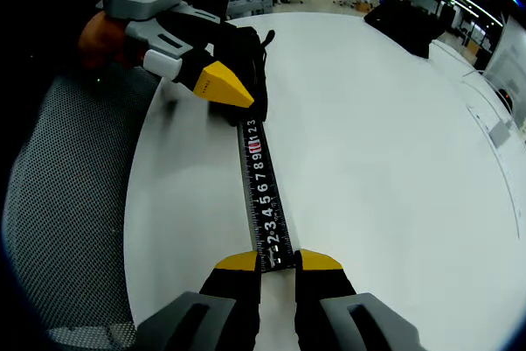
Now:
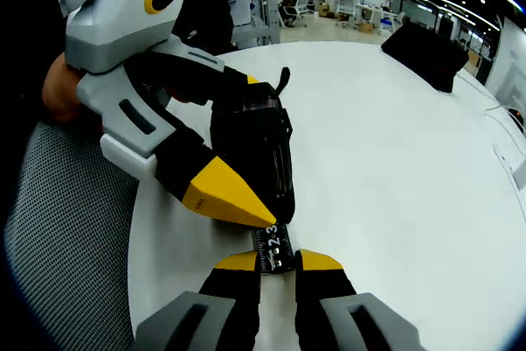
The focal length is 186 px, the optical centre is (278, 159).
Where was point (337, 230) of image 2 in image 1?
[303, 132]
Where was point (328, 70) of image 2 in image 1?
[309, 32]
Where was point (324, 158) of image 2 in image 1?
[296, 87]
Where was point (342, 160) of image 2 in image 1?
[310, 89]
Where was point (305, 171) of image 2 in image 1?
[280, 94]
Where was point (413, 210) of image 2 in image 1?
[373, 128]
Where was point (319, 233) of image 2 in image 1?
[288, 133]
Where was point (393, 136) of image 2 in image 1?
[358, 77]
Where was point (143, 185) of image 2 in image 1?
[149, 117]
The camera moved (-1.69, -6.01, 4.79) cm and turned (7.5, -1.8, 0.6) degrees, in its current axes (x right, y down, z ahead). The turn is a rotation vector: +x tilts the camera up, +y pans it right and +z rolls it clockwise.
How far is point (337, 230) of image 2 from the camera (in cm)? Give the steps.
In image 1: (303, 132)
Lens distortion: too large to triangulate
Depth ~ 13.6 cm
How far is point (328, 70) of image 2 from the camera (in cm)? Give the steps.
In image 1: (309, 32)
Lens distortion: too large to triangulate
Depth ~ 29.1 cm
